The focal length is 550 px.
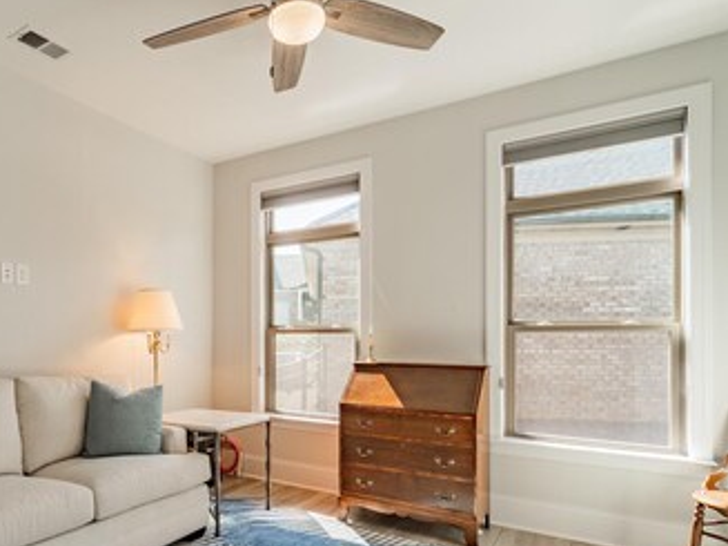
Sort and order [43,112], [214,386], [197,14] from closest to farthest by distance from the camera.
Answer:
[197,14]
[43,112]
[214,386]

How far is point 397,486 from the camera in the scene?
3.41 meters

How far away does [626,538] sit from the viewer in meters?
3.40

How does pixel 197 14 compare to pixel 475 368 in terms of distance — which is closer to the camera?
pixel 197 14

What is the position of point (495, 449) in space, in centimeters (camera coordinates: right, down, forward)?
(80, 115, 374)

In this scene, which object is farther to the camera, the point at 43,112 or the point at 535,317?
the point at 535,317

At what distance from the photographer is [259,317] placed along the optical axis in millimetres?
4574

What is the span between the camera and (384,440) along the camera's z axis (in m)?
3.47

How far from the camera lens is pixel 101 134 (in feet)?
12.1

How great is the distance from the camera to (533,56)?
359 centimetres

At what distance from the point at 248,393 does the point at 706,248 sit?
10.2ft

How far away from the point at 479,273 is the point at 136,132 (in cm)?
264

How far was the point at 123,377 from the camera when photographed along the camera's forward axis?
3710mm

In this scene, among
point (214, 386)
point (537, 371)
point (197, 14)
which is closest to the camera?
point (197, 14)

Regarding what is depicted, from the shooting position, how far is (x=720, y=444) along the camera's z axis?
11.0 ft

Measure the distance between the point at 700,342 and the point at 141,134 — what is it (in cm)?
376

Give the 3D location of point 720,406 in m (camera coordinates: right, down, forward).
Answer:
(1.79, 0.73, 3.36)

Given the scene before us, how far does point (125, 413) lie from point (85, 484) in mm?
590

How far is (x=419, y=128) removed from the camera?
13.7ft

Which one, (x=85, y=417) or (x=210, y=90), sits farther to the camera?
(x=210, y=90)

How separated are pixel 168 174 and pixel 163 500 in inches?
105

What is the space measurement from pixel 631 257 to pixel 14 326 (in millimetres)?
3663

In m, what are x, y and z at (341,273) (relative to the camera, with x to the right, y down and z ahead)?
(-0.22, 0.02, 4.45)
